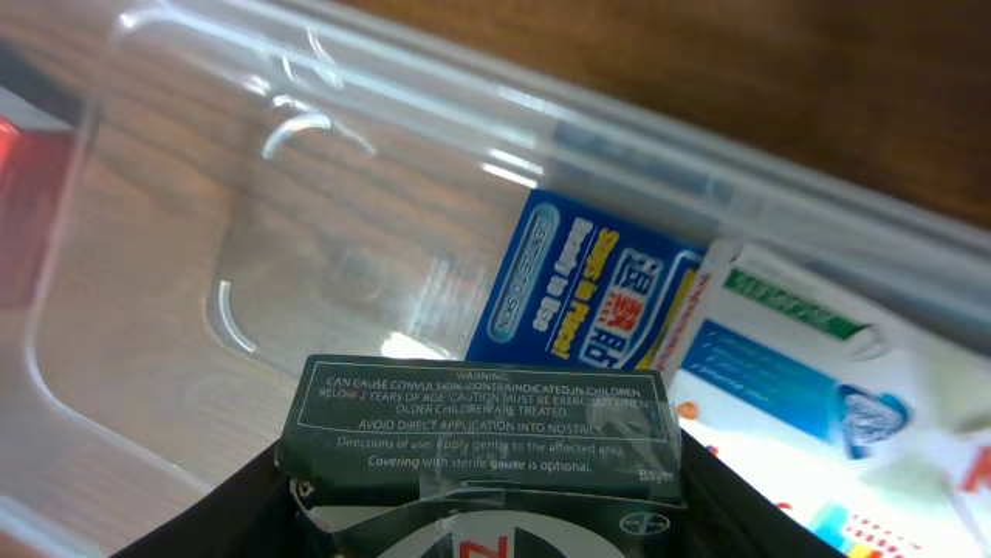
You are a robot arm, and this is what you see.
* **tip-to-blue packet at x=596, y=273 offset:** Right: 0.032 m, up: 0.009 m and forward: 0.068 m.
